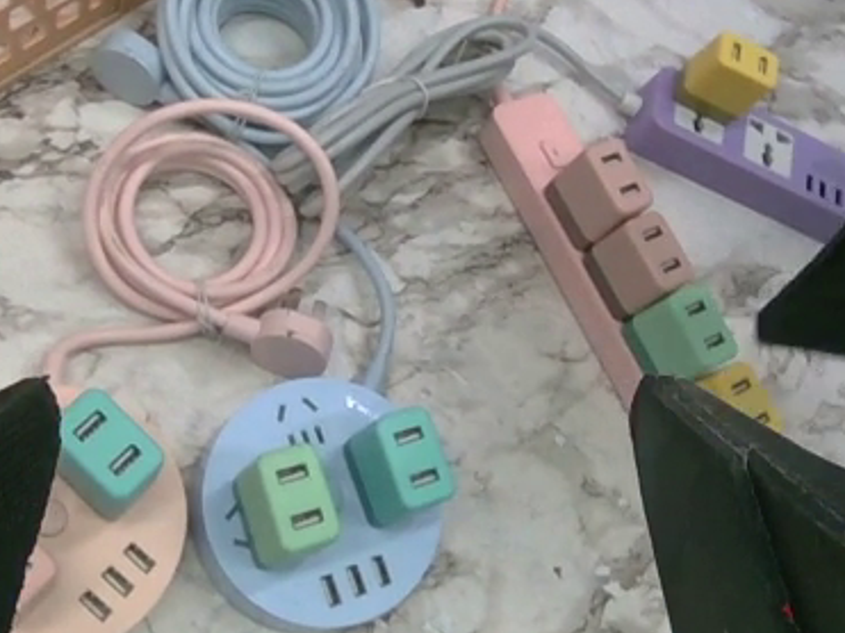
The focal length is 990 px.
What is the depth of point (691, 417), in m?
0.125
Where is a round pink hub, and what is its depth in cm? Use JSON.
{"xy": [92, 590], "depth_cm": 37.9}
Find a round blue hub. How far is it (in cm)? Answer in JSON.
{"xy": [320, 590], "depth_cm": 40.8}
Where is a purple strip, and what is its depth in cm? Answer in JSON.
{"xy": [786, 162], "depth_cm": 60.0}
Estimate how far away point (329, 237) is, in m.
0.463
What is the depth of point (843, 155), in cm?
61.9
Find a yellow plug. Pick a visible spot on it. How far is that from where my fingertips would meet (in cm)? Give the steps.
Where the fingertips would meet: at (345, 397), depth ≈ 14.9 cm
Yellow plug: at (729, 76), depth ≈ 55.6 cm
Forward = object depth - fingertip depth = 55.6 - 14.9 = 40.7 cm
Right of the fingertips ≈ 19.7 cm
Down from the fingertips ≈ -13.0 cm
Total distance = √(forward² + right² + down²) = √(40.7² + 19.7² + (-13.0)²) = 47.0 cm
